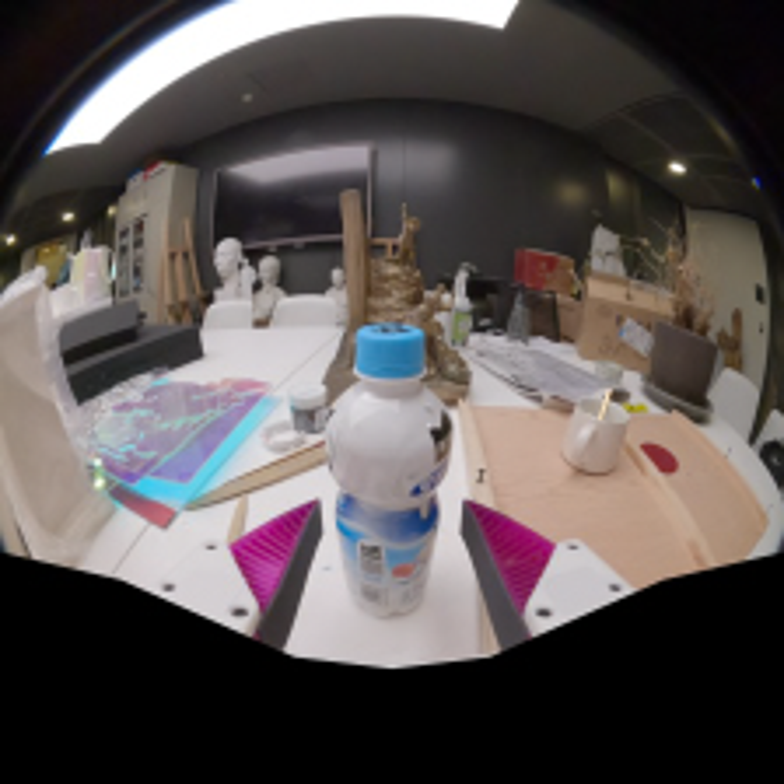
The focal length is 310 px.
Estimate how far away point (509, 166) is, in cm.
195.9
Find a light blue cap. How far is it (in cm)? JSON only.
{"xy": [383, 348], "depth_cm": 11.8}
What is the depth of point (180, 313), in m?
2.173
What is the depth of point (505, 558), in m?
0.098
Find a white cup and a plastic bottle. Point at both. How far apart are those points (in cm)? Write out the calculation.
White cup: at (593, 446), depth ≈ 32.2 cm
Plastic bottle: at (386, 435), depth ≈ 12.1 cm
Gap across the image ≈ 26.0 cm
Depth gap = 32.2 - 12.1 = 20.1 cm
Straight-line distance = sqrt(gap across the image^2 + depth gap^2) = sqrt(26.0^2 + 20.1^2) = 32.9 cm
